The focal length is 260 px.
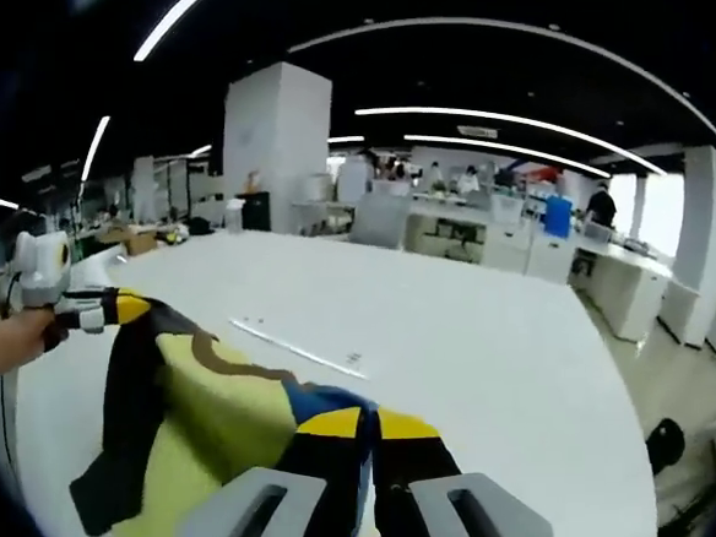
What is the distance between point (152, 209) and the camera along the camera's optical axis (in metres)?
4.351

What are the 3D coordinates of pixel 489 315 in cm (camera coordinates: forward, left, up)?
(49.2, -27.8, -9.6)

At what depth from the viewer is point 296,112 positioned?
2.616 metres

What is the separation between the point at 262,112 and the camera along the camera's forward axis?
8.083 feet

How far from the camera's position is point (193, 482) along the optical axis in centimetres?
14.4

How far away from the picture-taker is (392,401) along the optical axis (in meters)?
0.288

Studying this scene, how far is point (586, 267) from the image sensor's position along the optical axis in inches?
97.41

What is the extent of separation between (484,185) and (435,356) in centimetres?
613.3

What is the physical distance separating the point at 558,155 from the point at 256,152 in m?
6.443

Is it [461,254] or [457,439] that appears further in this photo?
[461,254]

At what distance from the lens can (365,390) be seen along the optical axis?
1.007 feet

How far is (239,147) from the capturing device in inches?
106.99

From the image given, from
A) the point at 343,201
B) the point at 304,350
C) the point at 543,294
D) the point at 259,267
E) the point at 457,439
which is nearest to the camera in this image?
the point at 457,439

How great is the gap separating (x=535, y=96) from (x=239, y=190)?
4447 mm

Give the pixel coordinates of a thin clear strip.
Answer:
(294, 348)

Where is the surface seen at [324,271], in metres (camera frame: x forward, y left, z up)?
(0.709, 0.092, -0.008)

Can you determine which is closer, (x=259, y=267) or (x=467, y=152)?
(x=259, y=267)

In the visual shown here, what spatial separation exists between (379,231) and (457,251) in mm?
2161
